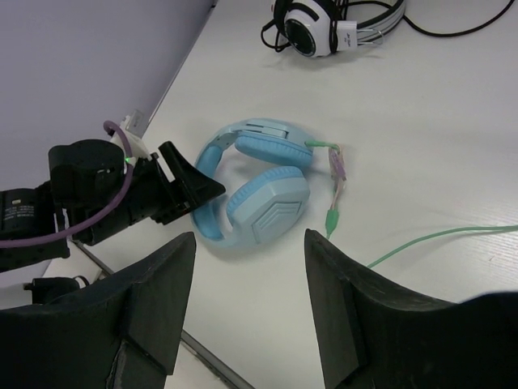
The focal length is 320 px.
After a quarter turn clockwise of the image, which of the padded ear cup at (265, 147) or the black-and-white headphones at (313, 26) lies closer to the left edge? the padded ear cup
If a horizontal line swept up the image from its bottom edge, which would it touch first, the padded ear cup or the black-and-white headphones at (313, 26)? the padded ear cup
